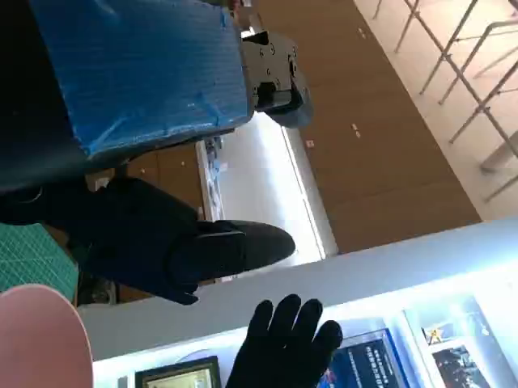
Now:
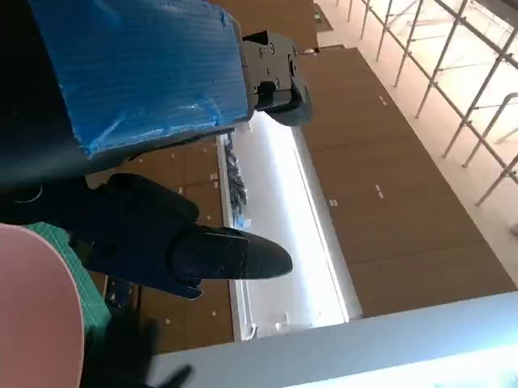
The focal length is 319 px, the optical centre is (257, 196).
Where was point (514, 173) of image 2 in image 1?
[488, 108]
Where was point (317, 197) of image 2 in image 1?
[294, 141]
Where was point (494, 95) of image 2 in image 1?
[475, 26]
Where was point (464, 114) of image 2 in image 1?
[444, 47]
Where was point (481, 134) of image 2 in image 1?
[460, 68]
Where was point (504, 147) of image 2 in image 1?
[481, 82]
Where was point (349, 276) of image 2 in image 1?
[326, 216]
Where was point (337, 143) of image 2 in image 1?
[314, 81]
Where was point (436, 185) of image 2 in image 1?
[413, 123]
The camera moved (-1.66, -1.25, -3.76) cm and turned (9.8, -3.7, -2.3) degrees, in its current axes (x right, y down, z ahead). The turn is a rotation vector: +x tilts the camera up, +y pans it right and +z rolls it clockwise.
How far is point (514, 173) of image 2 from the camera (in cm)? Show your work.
Same point in image 1: (488, 108)
Lens distortion: small
With the camera's turn undone = (488, 108) rotated by (-9.8, 3.7, 2.3) degrees = (516, 171)
Shift in x = 516 - 514 = 2 px, too small to triangulate
Depth ≈ 242.0 cm
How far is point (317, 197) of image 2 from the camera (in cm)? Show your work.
Same point in image 1: (294, 141)
Lens distortion: small
With the camera's turn undone = (294, 141) rotated by (-9.8, 3.7, 2.3) degrees = (316, 198)
Shift in x = 316 - 317 = -1 px, too small to triangulate
Depth ≈ 224.4 cm
